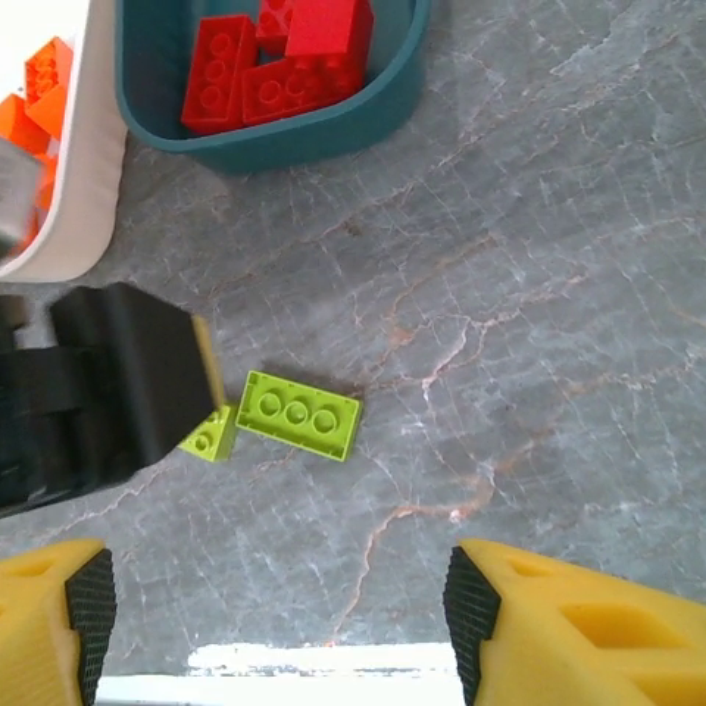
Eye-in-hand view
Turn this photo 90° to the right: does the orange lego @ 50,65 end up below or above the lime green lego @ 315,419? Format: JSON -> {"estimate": "above"}
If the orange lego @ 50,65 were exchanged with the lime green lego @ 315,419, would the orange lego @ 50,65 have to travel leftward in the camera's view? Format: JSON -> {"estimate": "no"}
